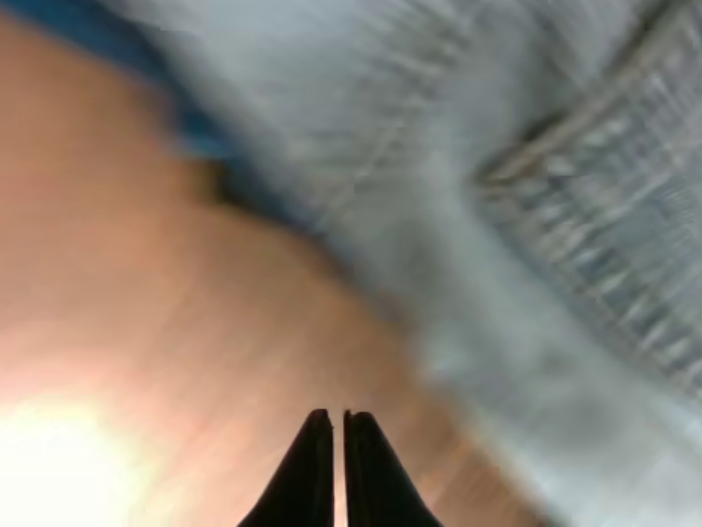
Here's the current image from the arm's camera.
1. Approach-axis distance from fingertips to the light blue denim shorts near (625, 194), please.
0.020 metres.
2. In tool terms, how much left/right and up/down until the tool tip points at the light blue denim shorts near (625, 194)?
0.054 metres right and 0.042 metres up.
